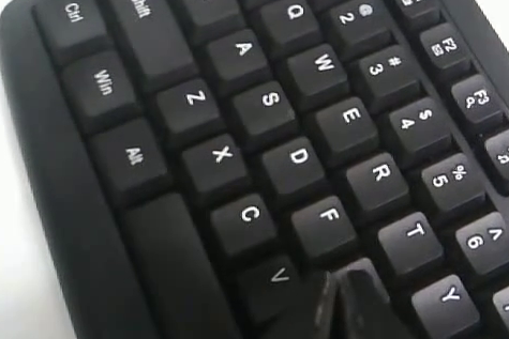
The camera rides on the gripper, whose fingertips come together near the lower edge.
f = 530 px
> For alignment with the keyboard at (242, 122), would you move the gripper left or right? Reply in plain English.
Compared with the jaws, the keyboard is off to the left.
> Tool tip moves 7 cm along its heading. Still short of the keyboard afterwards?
No
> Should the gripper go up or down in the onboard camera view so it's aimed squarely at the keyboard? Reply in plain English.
To face the keyboard head-on, the arm should shift in its camera frame up.
